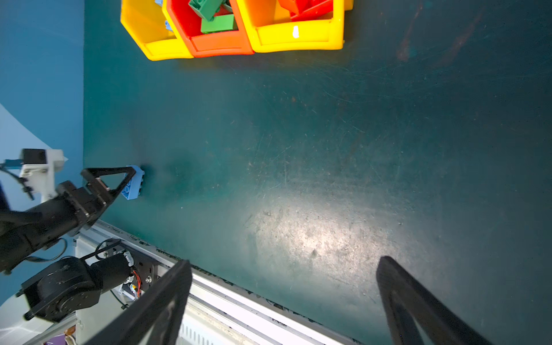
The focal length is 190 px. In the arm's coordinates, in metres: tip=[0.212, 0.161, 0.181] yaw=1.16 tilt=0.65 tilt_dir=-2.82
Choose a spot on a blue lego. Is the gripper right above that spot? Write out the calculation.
Blue lego: at (135, 183)
Going straight down, the gripper lands at: (334, 203)
Error right in the picture ~ -0.415 m
Error up in the picture ~ 0.007 m
Picture right, in the arm's axes = (cos(yaw), sin(yaw)) = (cos(1.16), sin(1.16)) = (0.399, 0.917)
Picture up, in the arm's axes = (-sin(yaw), cos(yaw)) = (-0.917, 0.399)
Move = error right * picture right + error up * picture up = -0.415 * (0.399, 0.917) + 0.007 * (-0.917, 0.399) = (-0.172, -0.378) m
New position = tip + move = (0.212, 0.161) + (-0.172, -0.378) = (0.040, -0.217) m
Distance to move = sqrt((-0.172)**2 + (-0.378)**2) = 0.415 m
Lined up (within 0.02 m)? 0.415 >= 0.02, so no
